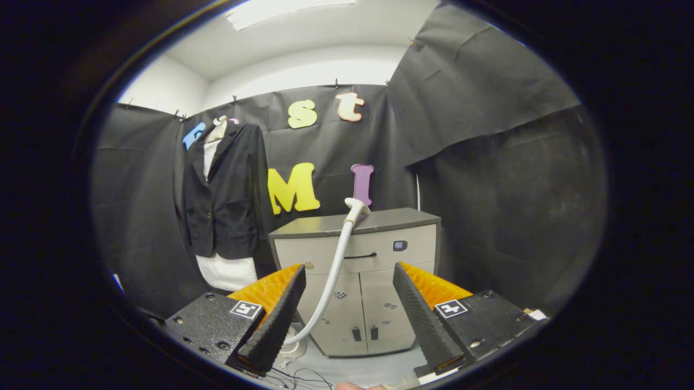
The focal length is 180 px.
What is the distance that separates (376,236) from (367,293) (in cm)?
23.6

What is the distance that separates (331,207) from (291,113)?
0.768m

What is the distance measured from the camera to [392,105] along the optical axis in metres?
1.036

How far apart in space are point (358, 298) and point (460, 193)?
59.4cm

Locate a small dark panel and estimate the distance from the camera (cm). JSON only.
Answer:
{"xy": [399, 245], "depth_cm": 49.8}

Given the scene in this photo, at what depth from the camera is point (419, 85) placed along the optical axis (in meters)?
0.652

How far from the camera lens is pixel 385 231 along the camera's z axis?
49.6 cm

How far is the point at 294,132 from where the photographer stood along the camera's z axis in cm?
99.7

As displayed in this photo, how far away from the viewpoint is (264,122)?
0.966 m

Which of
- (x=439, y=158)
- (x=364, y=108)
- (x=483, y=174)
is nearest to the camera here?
(x=483, y=174)

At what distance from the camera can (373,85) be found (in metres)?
1.061

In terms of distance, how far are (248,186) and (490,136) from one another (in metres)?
0.840

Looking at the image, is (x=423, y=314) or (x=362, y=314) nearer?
(x=423, y=314)

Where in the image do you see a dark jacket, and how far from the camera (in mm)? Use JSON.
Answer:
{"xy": [225, 193], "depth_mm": 528}

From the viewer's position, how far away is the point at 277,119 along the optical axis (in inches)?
38.65

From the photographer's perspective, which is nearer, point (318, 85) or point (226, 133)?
point (226, 133)

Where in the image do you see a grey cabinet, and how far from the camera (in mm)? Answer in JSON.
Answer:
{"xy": [358, 271], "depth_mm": 505}

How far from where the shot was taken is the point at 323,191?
40.54 inches

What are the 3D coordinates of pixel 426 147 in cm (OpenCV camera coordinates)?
(36.3, -30.3, 77.0)

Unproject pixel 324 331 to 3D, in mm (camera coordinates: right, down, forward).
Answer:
(-109, 603, 530)

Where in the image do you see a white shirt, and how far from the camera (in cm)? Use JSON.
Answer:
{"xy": [227, 271], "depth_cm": 50.1}
